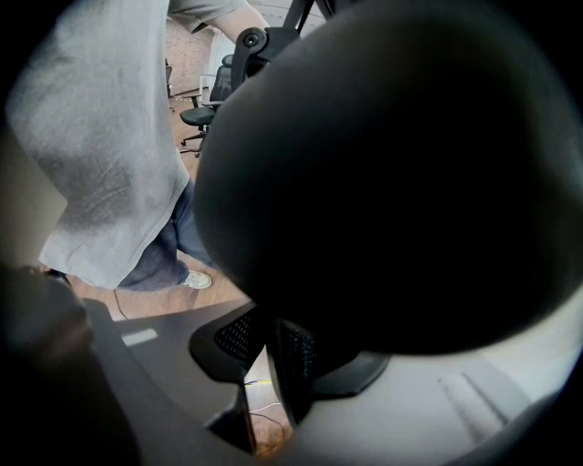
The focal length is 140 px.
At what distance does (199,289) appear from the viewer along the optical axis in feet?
2.416

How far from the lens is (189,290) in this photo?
28.05 inches

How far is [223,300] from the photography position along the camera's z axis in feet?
2.478
